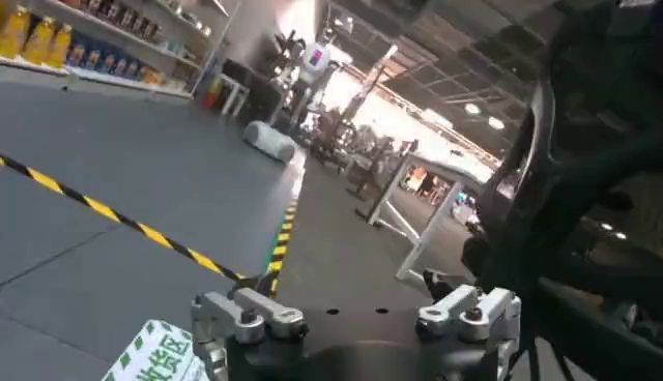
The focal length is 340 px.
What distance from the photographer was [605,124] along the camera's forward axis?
56.9 cm

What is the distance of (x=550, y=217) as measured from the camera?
0.599m

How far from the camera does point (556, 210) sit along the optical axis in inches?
23.30

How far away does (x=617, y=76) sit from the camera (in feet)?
1.837

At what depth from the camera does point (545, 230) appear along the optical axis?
1.994 feet
